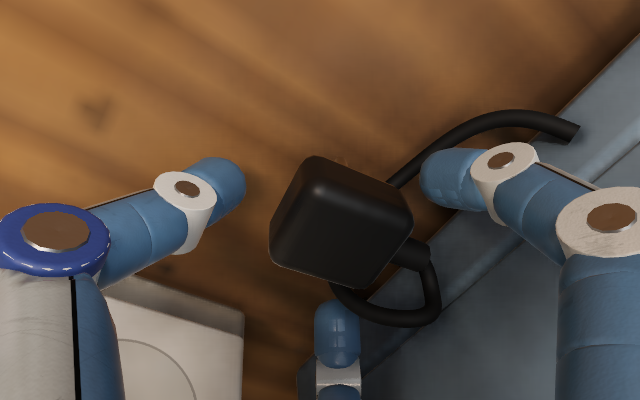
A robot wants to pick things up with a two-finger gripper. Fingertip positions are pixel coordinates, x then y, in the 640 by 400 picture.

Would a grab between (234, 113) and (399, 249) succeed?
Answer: Yes

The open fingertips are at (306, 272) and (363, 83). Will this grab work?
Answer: Yes

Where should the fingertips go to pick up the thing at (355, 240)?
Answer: [[219, 178], [419, 214]]

